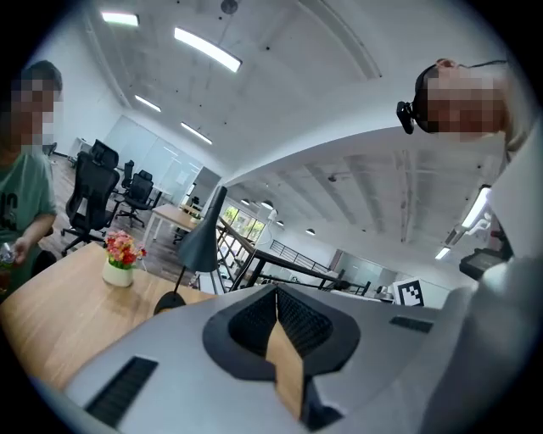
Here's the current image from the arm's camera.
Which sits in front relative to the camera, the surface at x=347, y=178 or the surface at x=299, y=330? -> surface at x=299, y=330
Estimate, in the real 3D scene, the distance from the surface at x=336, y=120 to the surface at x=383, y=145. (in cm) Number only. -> 71.3
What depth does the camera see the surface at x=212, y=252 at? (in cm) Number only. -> 36.7
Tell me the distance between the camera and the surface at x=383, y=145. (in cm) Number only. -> 69.1
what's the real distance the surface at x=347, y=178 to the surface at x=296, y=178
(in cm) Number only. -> 176.5
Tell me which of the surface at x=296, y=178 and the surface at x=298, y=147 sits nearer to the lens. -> surface at x=298, y=147
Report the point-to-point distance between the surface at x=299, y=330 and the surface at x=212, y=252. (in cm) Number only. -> 36.2
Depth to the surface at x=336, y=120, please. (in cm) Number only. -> 113.5
